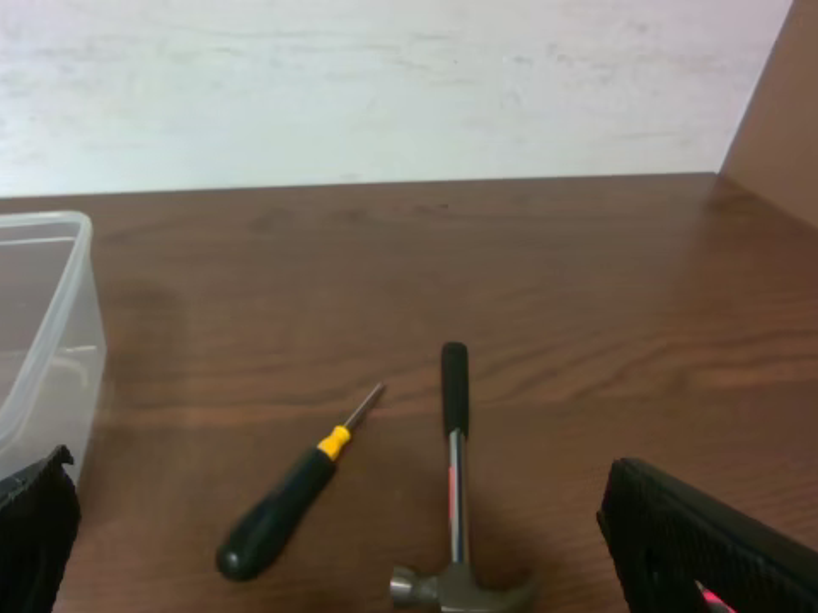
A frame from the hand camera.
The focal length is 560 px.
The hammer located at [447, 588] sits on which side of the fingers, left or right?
right
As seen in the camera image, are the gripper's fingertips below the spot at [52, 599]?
no
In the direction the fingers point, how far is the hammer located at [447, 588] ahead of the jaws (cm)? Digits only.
10.1
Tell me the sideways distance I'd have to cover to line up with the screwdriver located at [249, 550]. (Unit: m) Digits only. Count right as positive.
-0.039
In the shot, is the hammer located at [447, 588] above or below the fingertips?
below
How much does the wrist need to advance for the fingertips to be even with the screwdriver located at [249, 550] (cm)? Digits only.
10.7
